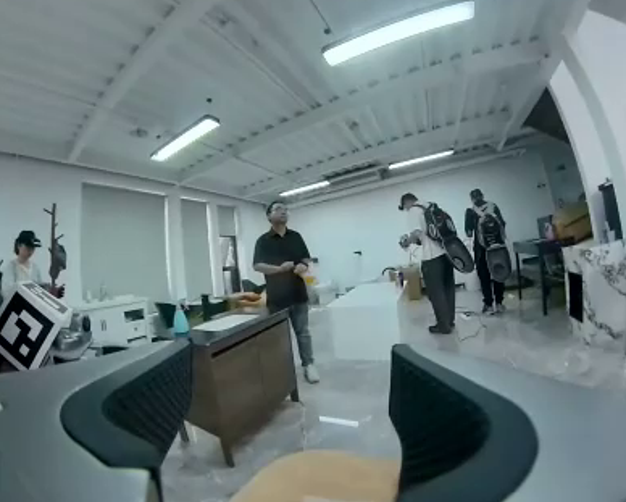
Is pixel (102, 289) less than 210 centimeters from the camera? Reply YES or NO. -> NO
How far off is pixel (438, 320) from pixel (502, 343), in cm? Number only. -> 75.9
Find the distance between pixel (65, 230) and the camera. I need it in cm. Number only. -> 225.7
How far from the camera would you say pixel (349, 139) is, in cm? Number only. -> 365.2
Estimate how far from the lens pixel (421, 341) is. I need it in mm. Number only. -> 2582
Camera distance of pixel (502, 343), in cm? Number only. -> 203.6
